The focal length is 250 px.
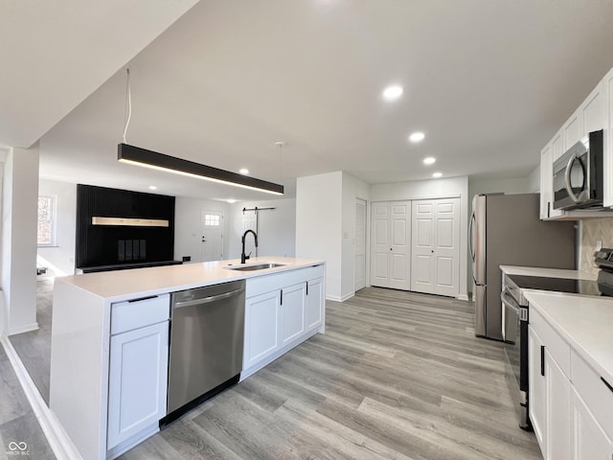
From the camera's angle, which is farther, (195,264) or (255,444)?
(195,264)

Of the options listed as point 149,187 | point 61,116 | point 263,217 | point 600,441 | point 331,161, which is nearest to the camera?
point 600,441

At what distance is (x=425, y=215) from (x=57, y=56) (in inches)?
224

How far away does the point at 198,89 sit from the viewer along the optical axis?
209cm

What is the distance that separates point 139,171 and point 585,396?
613 centimetres

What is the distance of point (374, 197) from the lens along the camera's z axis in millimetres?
6047

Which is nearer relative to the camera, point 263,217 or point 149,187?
point 149,187

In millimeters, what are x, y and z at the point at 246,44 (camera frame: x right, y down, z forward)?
(-370, -1144, 1570)

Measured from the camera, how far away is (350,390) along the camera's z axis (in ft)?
6.82

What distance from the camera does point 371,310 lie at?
420cm

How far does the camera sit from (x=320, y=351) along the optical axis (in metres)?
2.76

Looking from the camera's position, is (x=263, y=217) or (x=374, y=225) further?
(x=263, y=217)

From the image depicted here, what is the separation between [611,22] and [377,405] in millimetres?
2716

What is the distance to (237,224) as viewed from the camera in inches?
401

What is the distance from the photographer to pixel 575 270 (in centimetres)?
269

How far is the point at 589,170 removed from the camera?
1.41m

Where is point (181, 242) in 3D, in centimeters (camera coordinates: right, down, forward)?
(-431, 45, 877)

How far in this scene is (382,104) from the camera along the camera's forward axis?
89.4 inches

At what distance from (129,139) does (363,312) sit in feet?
13.6

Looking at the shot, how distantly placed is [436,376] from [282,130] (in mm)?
2937

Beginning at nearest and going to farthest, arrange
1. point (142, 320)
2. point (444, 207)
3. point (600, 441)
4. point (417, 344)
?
point (600, 441), point (142, 320), point (417, 344), point (444, 207)

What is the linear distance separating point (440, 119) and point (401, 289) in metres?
4.10

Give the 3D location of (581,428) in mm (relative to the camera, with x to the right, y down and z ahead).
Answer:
(1009, 728, 932)
